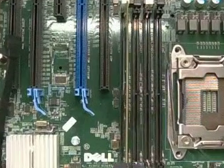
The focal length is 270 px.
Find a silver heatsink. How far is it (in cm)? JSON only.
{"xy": [33, 158], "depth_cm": 23.5}
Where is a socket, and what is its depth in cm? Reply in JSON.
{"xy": [208, 100], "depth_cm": 24.4}
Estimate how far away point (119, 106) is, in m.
0.24
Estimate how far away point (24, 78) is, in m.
0.24
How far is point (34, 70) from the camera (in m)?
0.24
